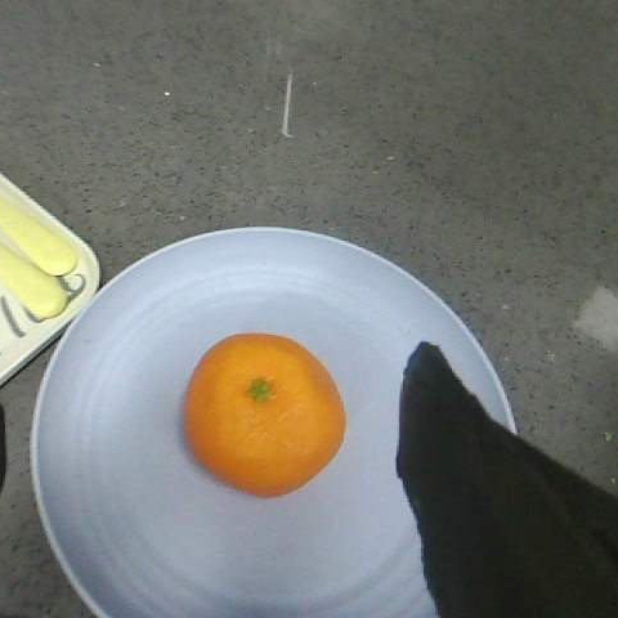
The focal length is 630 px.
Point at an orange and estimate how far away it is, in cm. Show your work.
Location: (264, 419)
Edges: (200, 360), (324, 468)
Apparent size = √((324 − 200)² + (468 − 360)²) = 164 px
Physical size ≈ 7.1 cm
Distance = focal length × physical size / apparent size = 630 × 7.1 / 164 = 27.3 cm
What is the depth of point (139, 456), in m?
0.313
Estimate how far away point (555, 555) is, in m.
0.070
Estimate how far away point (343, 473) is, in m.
0.309
